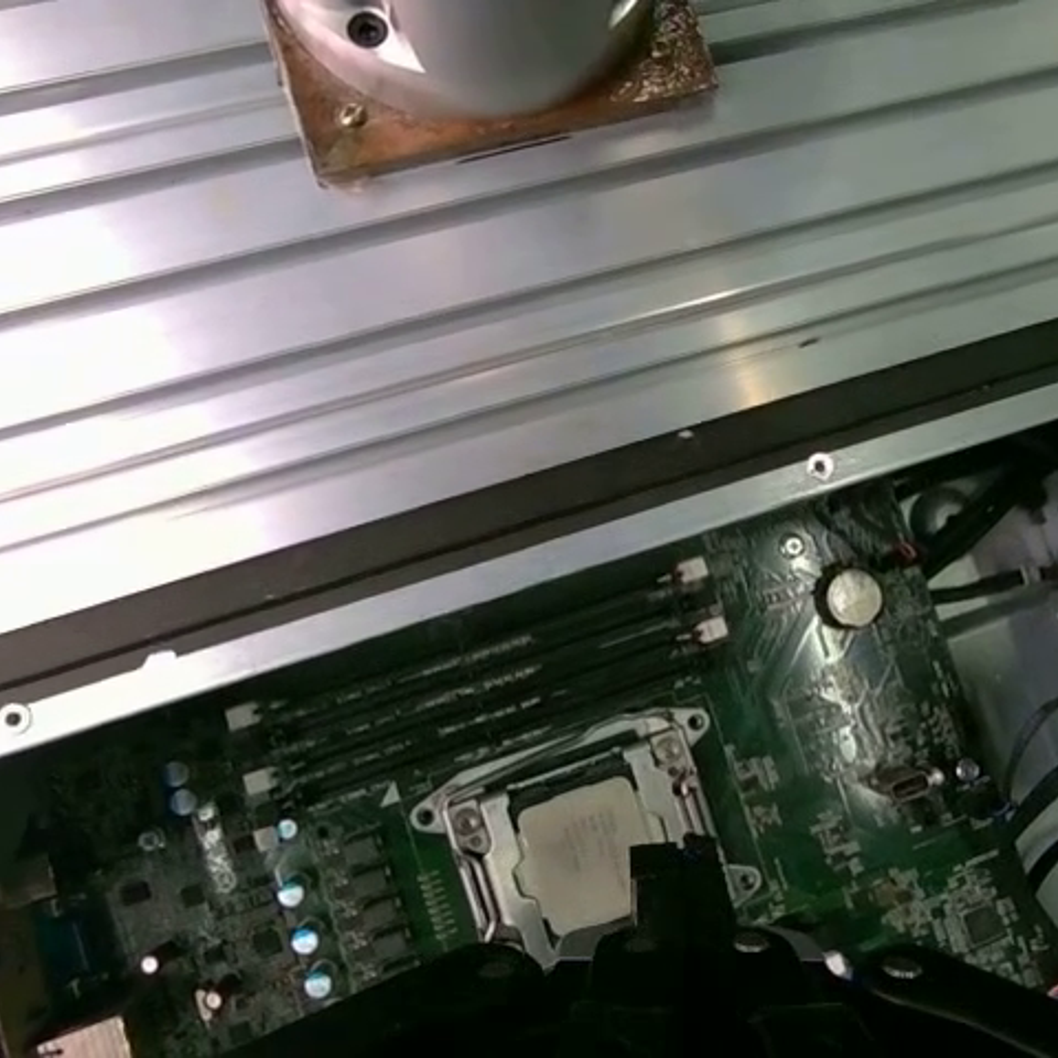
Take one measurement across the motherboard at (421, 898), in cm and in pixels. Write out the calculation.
True span ≈ 30.0 cm
Edge pixels: (60, 1011), (966, 730)
Span in pixels = sqrt((966 - 60)^2 + (1011 - 730)^2) = 949 px
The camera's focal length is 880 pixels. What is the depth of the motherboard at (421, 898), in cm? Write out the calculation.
Depth = focal length * true span / span in pixels = 880 * 30.0 / 949 = 27.8 cm
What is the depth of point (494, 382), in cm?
32.7
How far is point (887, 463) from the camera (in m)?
0.159
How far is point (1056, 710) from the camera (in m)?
0.332
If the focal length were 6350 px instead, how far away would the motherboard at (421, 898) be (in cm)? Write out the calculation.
Depth = focal length * true span / span in pixels = 6350 * 30.0 / 949 = 200.7 cm
